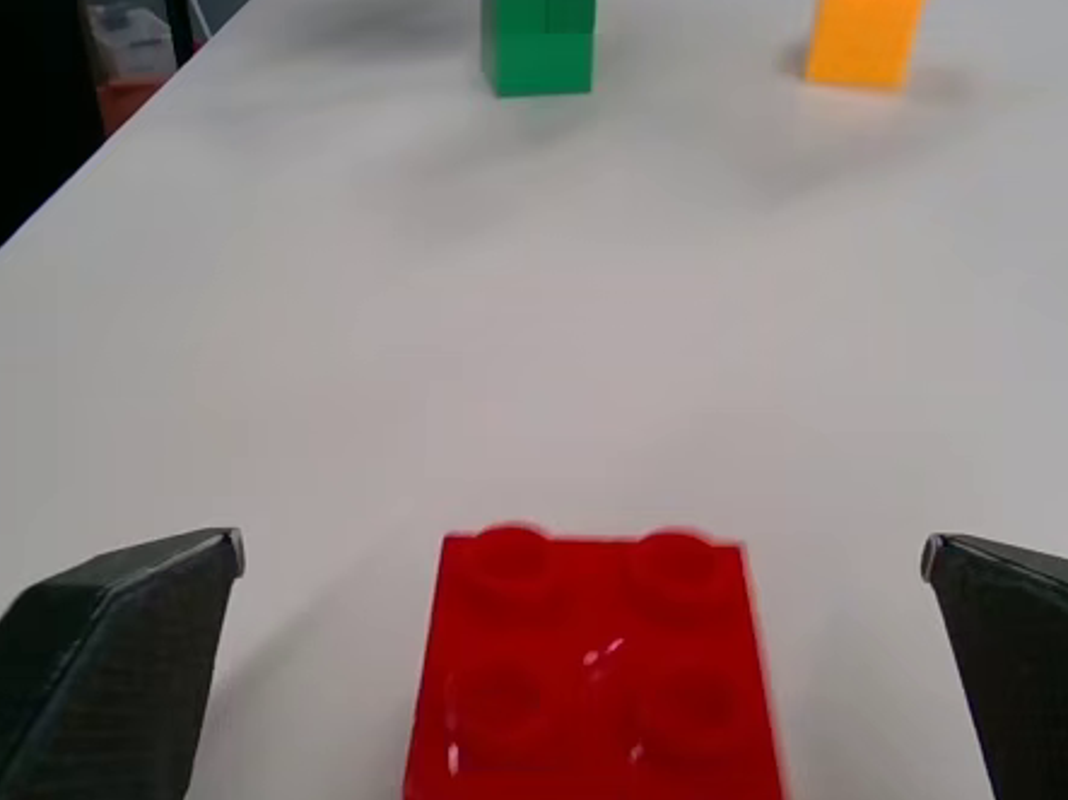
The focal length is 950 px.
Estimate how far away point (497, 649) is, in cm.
8.9
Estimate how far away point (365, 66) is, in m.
0.306
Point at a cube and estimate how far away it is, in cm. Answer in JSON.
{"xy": [594, 753], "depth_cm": 8.1}
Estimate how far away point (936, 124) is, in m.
0.276
